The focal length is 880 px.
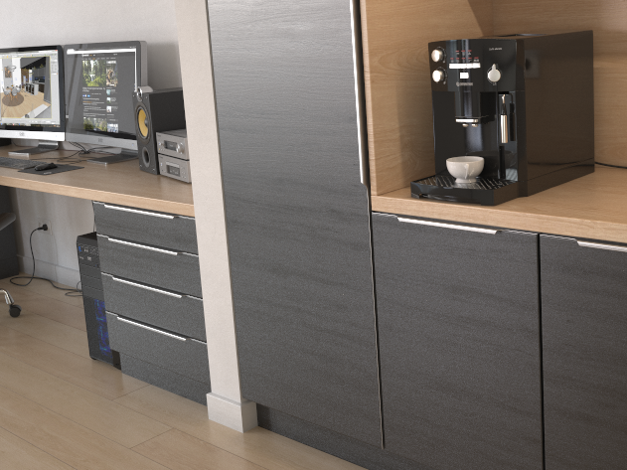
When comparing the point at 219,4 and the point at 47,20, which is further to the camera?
the point at 47,20

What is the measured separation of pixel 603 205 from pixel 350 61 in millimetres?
735

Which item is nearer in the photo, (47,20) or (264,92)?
(264,92)

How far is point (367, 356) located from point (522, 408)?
0.49 metres

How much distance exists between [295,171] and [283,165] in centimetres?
5

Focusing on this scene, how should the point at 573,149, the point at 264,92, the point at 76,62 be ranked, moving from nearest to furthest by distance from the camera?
the point at 573,149, the point at 264,92, the point at 76,62

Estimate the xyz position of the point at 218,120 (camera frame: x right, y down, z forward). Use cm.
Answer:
(-30, -35, 271)

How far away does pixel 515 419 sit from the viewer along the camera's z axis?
2182mm

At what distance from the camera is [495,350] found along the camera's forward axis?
7.14 ft

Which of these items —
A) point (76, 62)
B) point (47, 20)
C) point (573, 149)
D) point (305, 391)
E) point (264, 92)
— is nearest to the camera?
point (573, 149)

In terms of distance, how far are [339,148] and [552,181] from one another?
568mm

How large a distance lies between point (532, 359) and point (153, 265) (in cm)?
150

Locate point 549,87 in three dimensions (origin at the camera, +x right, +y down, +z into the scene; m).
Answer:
(0.60, -0.37, 2.22)

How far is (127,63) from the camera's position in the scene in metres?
3.73

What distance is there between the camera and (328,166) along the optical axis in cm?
243

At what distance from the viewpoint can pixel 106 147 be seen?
4.22 meters

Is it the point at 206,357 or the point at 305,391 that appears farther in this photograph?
the point at 206,357

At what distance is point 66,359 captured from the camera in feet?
12.2

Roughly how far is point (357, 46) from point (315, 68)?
0.17 meters

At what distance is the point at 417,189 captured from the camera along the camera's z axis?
225 centimetres

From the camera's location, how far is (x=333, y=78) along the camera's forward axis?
2.34 meters

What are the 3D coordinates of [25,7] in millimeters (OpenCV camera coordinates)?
(-1498, -1182, 4511)

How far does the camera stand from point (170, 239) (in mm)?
3026
